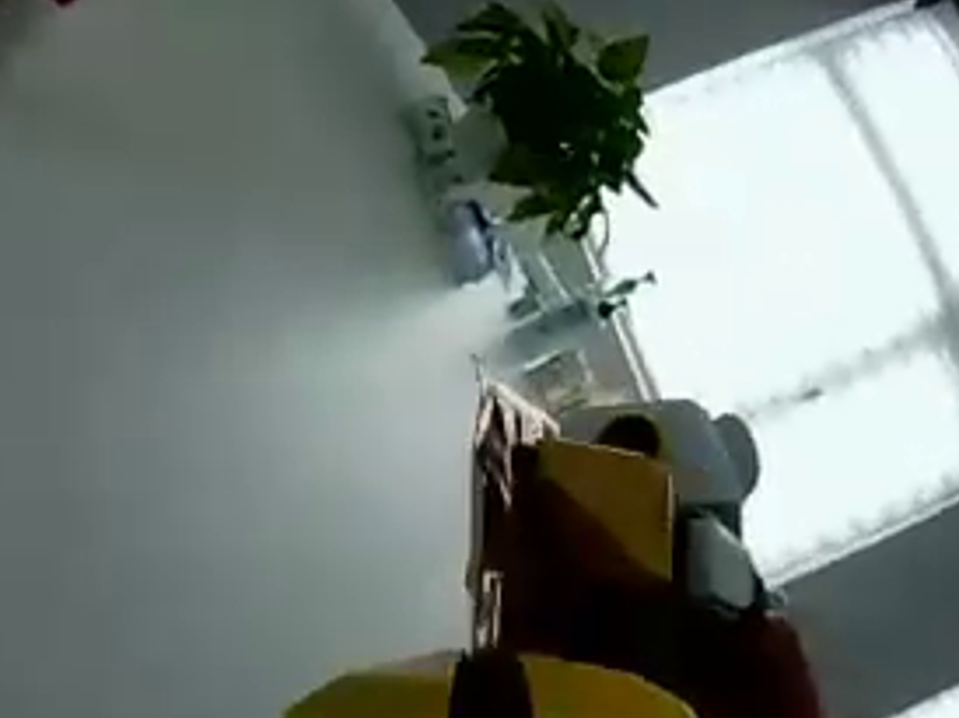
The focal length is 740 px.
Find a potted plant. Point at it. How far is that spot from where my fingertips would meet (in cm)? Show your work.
Where the fingertips would meet: pixel (466, 599), depth ≈ 12.4 cm
Potted plant: pixel (554, 92), depth ≈ 102.3 cm
Forward = object depth - fingertip depth = 102.3 - 12.4 = 89.9 cm
Right of the fingertips ≈ 10.8 cm
Down from the fingertips ≈ -36.7 cm
Straight-line distance = sqrt(forward^2 + right^2 + down^2) = sqrt(89.9^2 + 10.8^2 + (-36.7)^2) = 97.7 cm
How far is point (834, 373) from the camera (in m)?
2.193
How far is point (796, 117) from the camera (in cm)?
232.9
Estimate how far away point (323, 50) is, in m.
0.765
